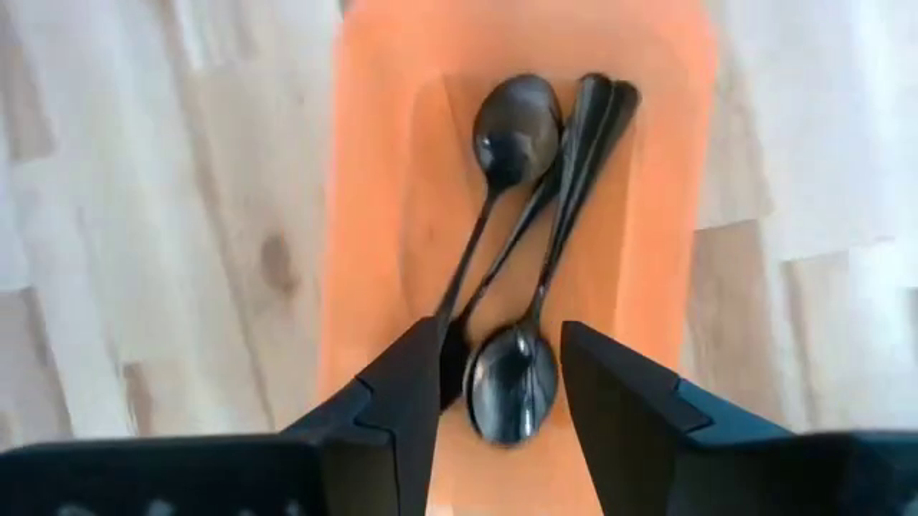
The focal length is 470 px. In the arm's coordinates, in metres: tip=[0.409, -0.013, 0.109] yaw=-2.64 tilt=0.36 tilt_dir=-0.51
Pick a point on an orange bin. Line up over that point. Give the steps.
Orange bin: at (376, 215)
Going straight down, the gripper lands at: (537, 282)
Error right in the image ~ -0.081 m
Error up in the image ~ 0.033 m
Image right, in the arm's axes = (cos(yaw), sin(yaw)) = (cos(-2.64), sin(-2.64)) = (-0.877, -0.481)
Image up, in the arm's axes = (-sin(yaw), cos(yaw)) = (0.481, -0.877)
Move = error right * image right + error up * image up = -0.081 * (-0.877, -0.481) + 0.033 * (0.481, -0.877) = (0.087, 0.010) m
New position = tip + move = (0.409, -0.013) + (0.087, 0.010) = (0.496, -0.003) m
Distance to move = sqrt(0.087**2 + 0.010**2) = 0.088 m
Already lined up (within 0.02 m)? 0.088 >= 0.02, so no
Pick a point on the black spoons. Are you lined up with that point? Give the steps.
Black spoons: at (557, 230)
Going straight down, the gripper lands at: (537, 282)
Error right in the image ~ 0.009 m
Error up in the image ~ 0.026 m
Image right, in the arm's axes = (cos(yaw), sin(yaw)) = (cos(-2.64), sin(-2.64)) = (-0.877, -0.481)
Image up, in the arm's axes = (-sin(yaw), cos(yaw)) = (0.481, -0.877)
Move = error right * image right + error up * image up = 0.009 * (-0.877, -0.481) + 0.026 * (0.481, -0.877) = (0.005, -0.027) m
New position = tip + move = (0.409, -0.013) + (0.005, -0.027) = (0.414, -0.040) m
Distance to move = sqrt(0.005**2 + (-0.027)**2) = 0.027 m
Lined up (within 0.02 m)? 0.027 >= 0.02, so no
